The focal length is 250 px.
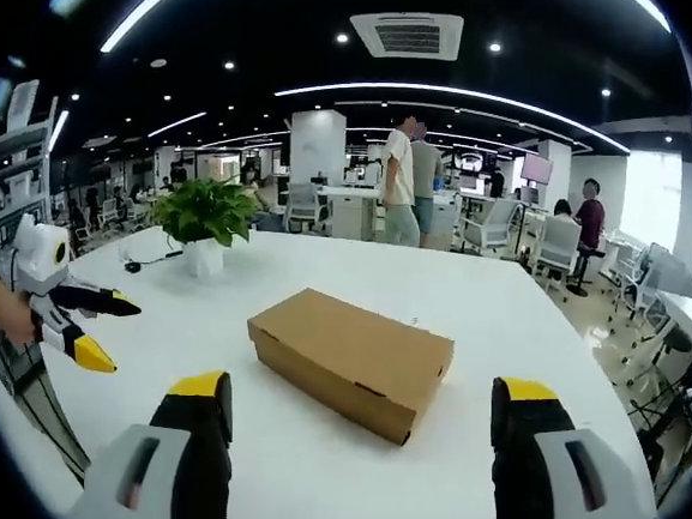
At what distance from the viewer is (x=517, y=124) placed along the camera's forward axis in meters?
4.19

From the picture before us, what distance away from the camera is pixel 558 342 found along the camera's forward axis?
1.417 ft

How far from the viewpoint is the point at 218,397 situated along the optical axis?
0.08 meters

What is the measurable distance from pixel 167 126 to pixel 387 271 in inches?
264.28

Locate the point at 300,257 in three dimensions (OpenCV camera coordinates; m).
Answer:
(-0.170, -0.009, 0.938)

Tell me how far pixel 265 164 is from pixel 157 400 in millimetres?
6371

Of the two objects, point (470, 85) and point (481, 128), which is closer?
point (470, 85)

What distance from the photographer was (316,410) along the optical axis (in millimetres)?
322

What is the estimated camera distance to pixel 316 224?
3.72 m

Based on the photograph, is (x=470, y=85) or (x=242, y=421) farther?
(x=470, y=85)

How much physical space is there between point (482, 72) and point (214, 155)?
649.6 cm

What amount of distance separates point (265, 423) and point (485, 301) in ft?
2.08

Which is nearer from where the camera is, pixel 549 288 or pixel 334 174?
pixel 549 288

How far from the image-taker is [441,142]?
5793 mm

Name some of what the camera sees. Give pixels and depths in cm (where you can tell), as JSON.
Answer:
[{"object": "potted green plant", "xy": [204, 219], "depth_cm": 64.7}, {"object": "black cable", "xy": [134, 265]}]

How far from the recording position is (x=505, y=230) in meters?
2.37

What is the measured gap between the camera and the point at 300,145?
17.970 ft

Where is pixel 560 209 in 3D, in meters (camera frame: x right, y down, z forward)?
(2.569, -0.630, 2.176)
